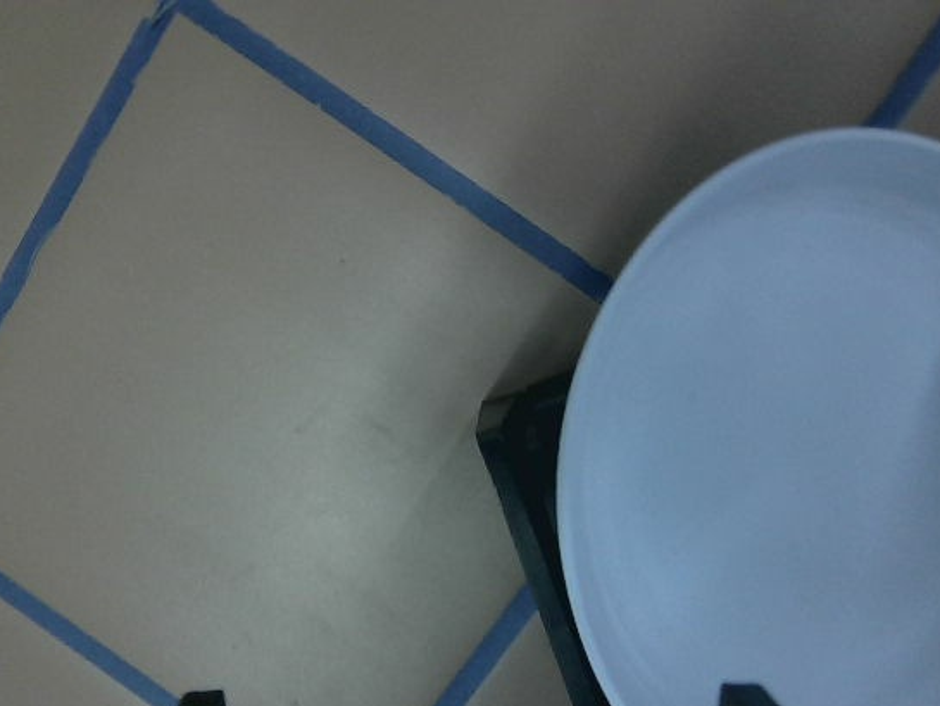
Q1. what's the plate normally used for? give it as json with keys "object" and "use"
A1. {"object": "plate", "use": "serving or holding food"}

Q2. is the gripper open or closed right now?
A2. it's open, with the two dark fingertips at the bottom edge spread well apart.

Q3. Please state the horizontal and vertical adjustment that aligns the gripper's axis with the blue plate seen at (780,466).
A3. 0.117 metres right; 0.027 metres up

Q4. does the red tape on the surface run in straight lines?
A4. it does run in roughly straight lines, but the tape is blue, not red.

Q5. What forward advance puts the fingertips level with the blue plate seen at (780,466)?
A5. 0.122 metres

